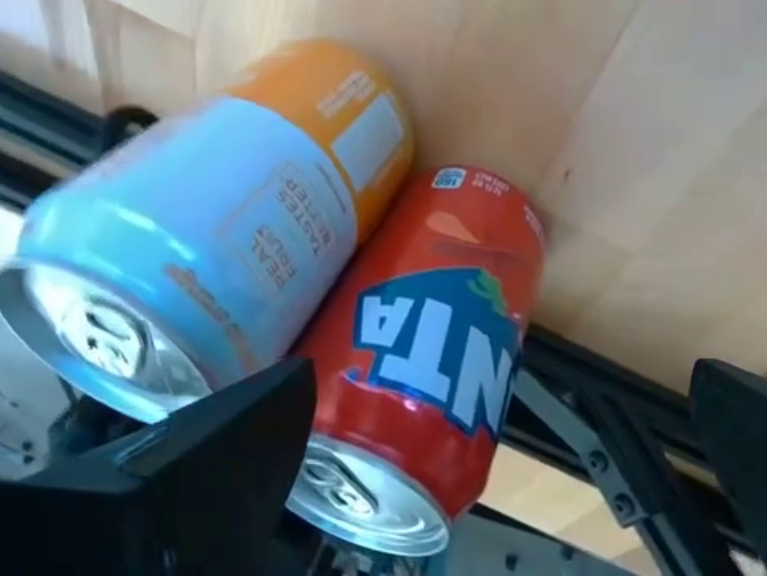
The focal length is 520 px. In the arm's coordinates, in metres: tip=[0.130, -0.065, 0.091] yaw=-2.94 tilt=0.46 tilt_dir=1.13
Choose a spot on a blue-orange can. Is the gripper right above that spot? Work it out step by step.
Blue-orange can: at (219, 216)
Spot straight below the gripper: (553, 158)
Gap right in the picture ≈ -0.066 m
Gap up in the picture ≈ 0.023 m (measured parallel to the ground, though from here the point appears below the landing spot)
Picture right, in the arm's axes = (cos(yaw), sin(yaw)) = (cos(-2.94), sin(-2.94)) = (-0.980, -0.200)
Picture up, in the arm's axes = (-sin(yaw), cos(yaw)) = (0.200, -0.980)
Move = gap right * picture right + gap up * picture up = -0.066 * (-0.980, -0.200) + 0.023 * (0.200, -0.980) = (0.069, -0.009) m
Target = tip + move = (0.130, -0.065) + (0.069, -0.009) = (0.199, -0.074) m
Distance to move = sqrt(0.069^2 + (-0.009)^2) = 0.070 m
Lined up (within 0.02 m)? 0.070 >= 0.02, so no
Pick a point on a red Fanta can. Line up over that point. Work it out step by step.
Red Fanta can: at (432, 360)
Spot straight below the gripper: (553, 158)
Gap right in the picture ≈ -0.018 m
Gap up in the picture ≈ -0.016 m
Picture right, in the arm's axes = (cos(yaw), sin(yaw)) = (cos(-2.94), sin(-2.94)) = (-0.980, -0.200)
Picture up, in the arm's axes = (-sin(yaw), cos(yaw)) = (0.200, -0.980)
Move = gap right * picture right + gap up * picture up = -0.018 * (-0.980, -0.200) + (-0.016) * (0.200, -0.980) = (0.014, 0.019) m
Target = tip + move = (0.130, -0.065) + (0.014, 0.019) = (0.144, -0.046) m
Distance to move = sqrt(0.014^2 + 0.019^2) = 0.024 m
Lined up already (within 0.02 m)? 0.024 >= 0.02, so no
